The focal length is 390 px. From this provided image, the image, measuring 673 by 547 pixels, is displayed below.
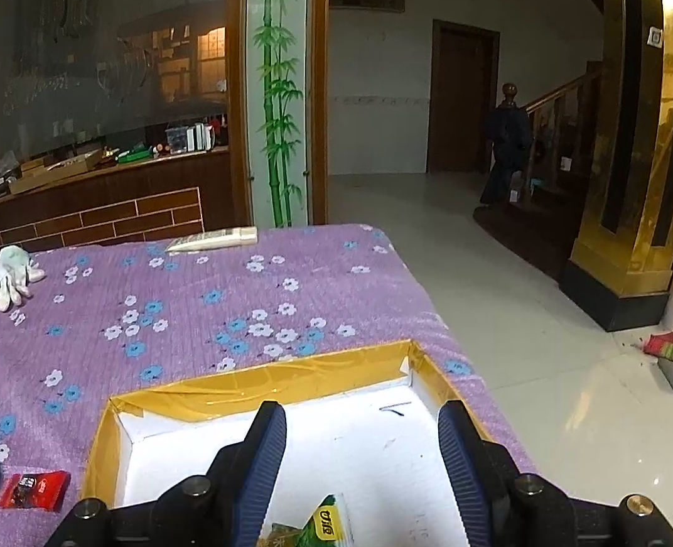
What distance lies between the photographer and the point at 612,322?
158.0cm

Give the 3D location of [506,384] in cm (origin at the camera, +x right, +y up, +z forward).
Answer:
(66.1, -42.2, 135.5)

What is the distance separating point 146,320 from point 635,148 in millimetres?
1963

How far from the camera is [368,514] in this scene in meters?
0.191

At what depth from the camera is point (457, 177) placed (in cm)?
444.5

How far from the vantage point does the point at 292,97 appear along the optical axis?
1.199 meters

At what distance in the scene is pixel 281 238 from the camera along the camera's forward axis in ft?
1.937

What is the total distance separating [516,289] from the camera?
2.016 m

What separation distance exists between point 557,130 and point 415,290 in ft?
10.027

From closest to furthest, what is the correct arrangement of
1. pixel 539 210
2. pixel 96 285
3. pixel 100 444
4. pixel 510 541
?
pixel 510 541, pixel 100 444, pixel 96 285, pixel 539 210

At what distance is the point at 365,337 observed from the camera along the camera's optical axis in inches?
14.30

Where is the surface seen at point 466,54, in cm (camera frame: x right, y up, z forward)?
(155.3, 279.1, 409.6)

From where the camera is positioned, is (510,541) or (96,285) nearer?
(510,541)

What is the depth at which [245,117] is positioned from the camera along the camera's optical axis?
1080mm

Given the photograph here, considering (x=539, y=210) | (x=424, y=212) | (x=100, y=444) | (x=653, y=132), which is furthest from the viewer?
(x=424, y=212)

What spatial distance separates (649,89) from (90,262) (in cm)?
206.0

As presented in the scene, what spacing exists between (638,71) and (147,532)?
6.841ft

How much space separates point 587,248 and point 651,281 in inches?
16.09

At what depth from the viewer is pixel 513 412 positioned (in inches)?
48.15

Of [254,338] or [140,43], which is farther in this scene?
[140,43]

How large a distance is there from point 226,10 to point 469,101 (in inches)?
165.39

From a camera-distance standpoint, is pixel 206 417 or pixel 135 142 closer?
pixel 206 417

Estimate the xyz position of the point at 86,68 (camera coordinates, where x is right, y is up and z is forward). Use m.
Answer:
(-0.927, 0.776, 1.061)
